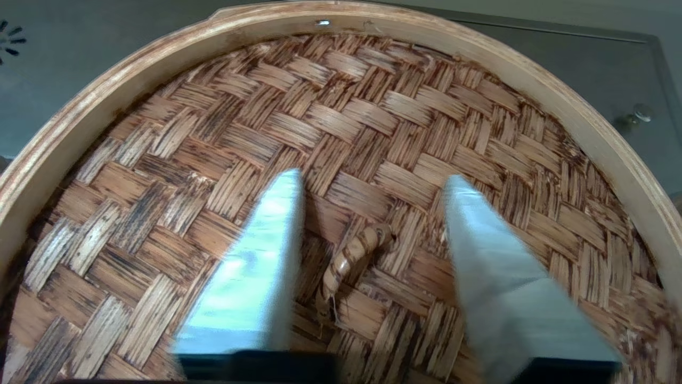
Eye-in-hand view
Guess how far the spot at <289, 180> is from the lens. 13.3 centimetres.
